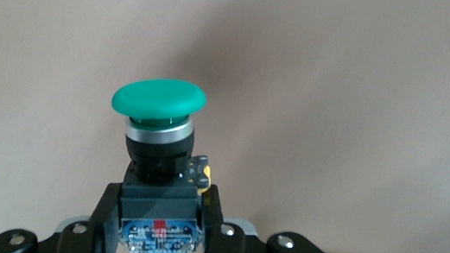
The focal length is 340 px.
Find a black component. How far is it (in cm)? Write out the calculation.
Position in the image: (160, 161)
Opposite edges: (132, 161), (189, 157)
Apparent span = sqrt((189 - 132)^2 + (161 - 157)^2) = 57 px
Actual span: about 2.3 cm
Distance from the camera = focal length * actual span / apparent span = 340 * 2.3 / 57 = 13.7 cm
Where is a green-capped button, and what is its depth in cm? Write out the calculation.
Position in the image: (155, 99)
Opposite edges: (111, 102), (205, 102)
Apparent span = 205 - 111 = 94 px
Actual span: about 3.8 cm
Distance from the camera = focal length * actual span / apparent span = 340 * 3.8 / 94 = 13.7 cm
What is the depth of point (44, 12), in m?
0.340
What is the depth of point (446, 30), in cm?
33.0
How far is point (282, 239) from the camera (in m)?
0.109
